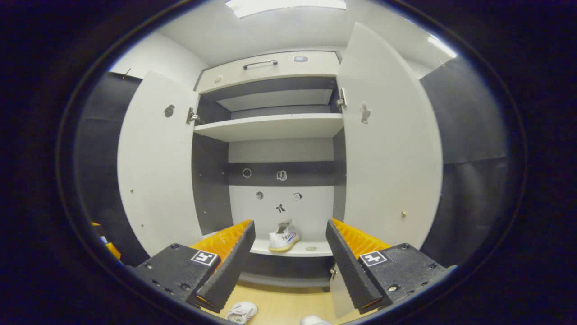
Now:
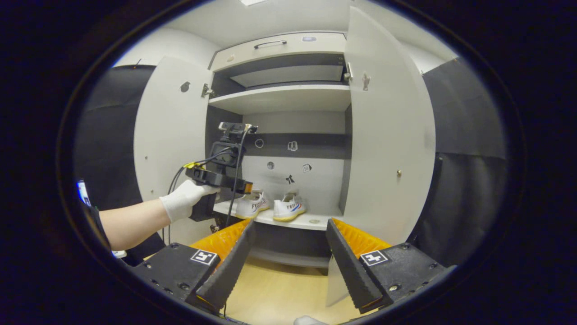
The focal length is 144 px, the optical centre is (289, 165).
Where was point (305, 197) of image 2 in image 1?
[298, 225]
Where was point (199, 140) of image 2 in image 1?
[186, 171]
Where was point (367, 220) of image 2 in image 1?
hidden
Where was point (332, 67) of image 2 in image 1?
[322, 91]
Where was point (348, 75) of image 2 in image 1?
[341, 101]
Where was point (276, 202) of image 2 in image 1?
[271, 234]
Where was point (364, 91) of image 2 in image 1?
[361, 123]
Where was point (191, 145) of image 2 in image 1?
[177, 176]
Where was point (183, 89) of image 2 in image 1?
[167, 114]
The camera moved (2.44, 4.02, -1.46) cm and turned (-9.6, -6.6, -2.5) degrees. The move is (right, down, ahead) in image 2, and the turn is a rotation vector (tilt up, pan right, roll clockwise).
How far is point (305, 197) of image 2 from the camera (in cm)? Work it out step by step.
Match in image 1: (298, 225)
Lens distortion: too large to triangulate
Depth by eye ≈ 66.1 cm
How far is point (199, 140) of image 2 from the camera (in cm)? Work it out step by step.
Match in image 1: (186, 171)
Lens distortion: too large to triangulate
Depth by eye ≈ 41.1 cm
